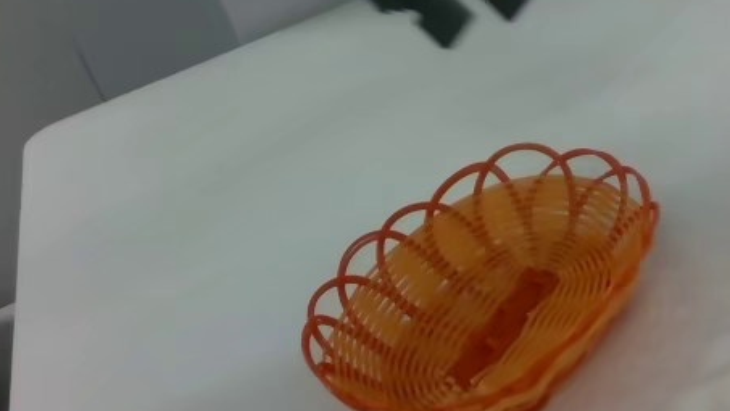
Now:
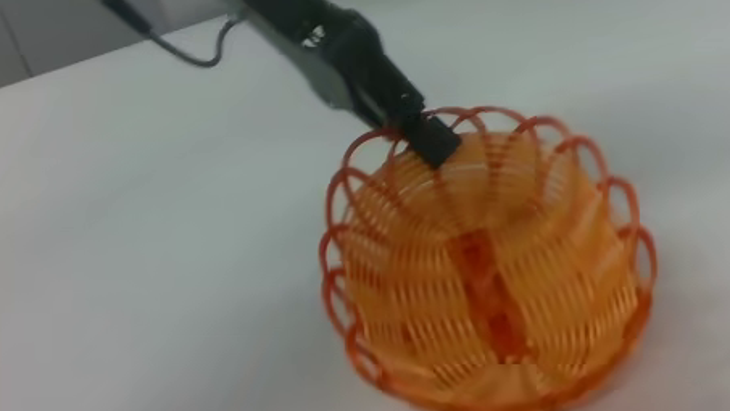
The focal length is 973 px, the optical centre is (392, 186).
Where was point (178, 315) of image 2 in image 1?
[269, 296]
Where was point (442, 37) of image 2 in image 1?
[494, 31]
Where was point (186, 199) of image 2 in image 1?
[266, 194]
